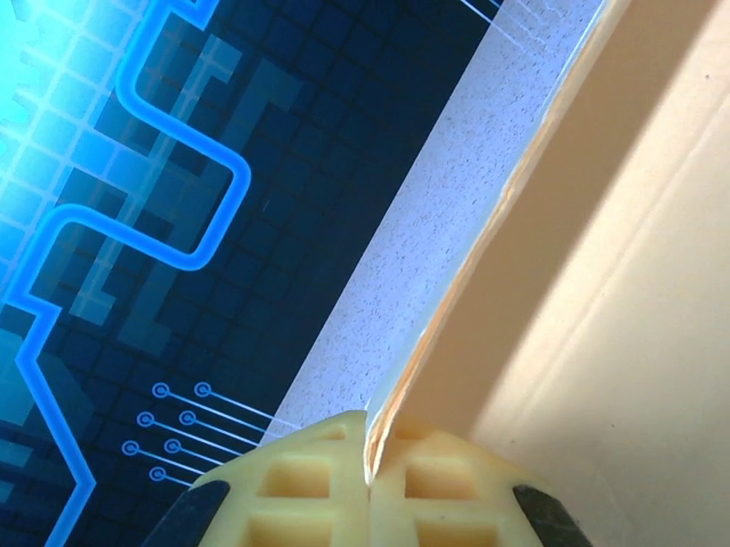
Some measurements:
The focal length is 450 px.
Q1. Is the distance from the camera to point (368, 494) smaller than the distance from the camera to point (53, 386)? (yes/no)
A1. Yes.

Q2. Could you work out the distance between point (324, 206) and point (180, 247), in centimeters?
A2. About 15.4 centimeters.

Q3. How far away does point (148, 207) sit from the point where this was shot, in centimeters?
A3. Looks like 43.9 centimeters.

Q4. For this image, determine the depth of point (180, 247). Measure in centimeters.
A4. Looks like 45.2 centimeters.

Q5. I need to know: is point (324, 206) over 70 centimeters from the camera? (yes/no)
A5. No.

Q6. What's the 3D distance point (368, 494) to point (53, 386), in centimeters?
A6. ~51.1 centimeters

Q7. Tell me the distance between the camera and point (7, 373). Measure in centimeters.
A7. About 43.8 centimeters.

